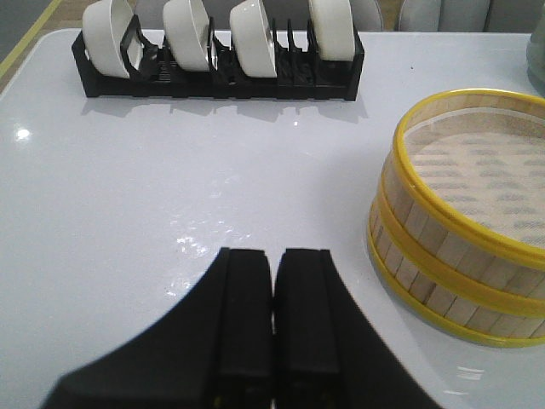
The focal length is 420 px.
**Question:** Depth comparison between the point at (524, 158) and the point at (374, 123): which is farther?
**Answer:** the point at (374, 123)

**Question:** How far does the point at (17, 178) lie from the point of view of this shot?
**Answer:** 49.3 cm

**Question:** Is the point at (206, 48) nearer to the camera than the point at (17, 293), or the other way round?
**Answer:** the point at (17, 293)

**Question:** camera to the point at (381, 115) distance pls
**Answer:** 61.5 cm

**Question:** In the actual world, the point at (381, 115) is how far from the point at (524, 158)?
**Answer:** 22.9 cm

